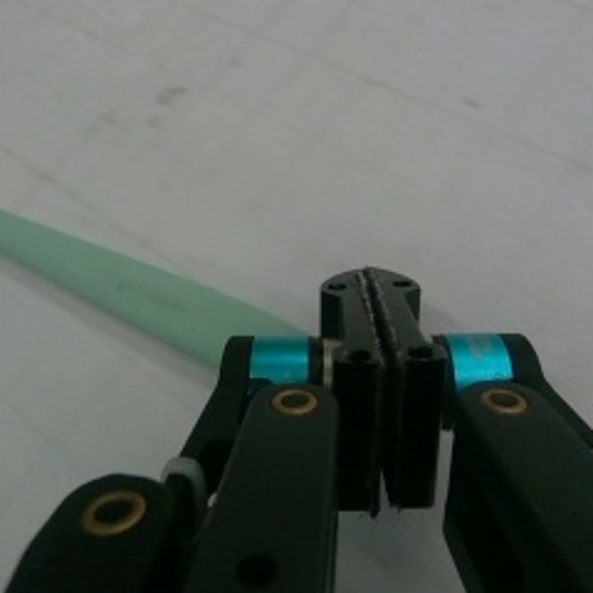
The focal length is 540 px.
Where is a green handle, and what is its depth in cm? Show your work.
Location: (169, 305)
Edges: (114, 315), (137, 263)
Span in pixels = sqrt((137 - 114)^2 + (315 - 263)^2) = 57 px
Physical span: about 1.4 cm
Distance = focal length * physical span / span in pixels = 540 * 1.4 / 57 = 13.3 cm
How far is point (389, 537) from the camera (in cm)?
9.5
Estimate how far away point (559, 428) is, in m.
0.063
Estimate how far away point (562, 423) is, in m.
0.064
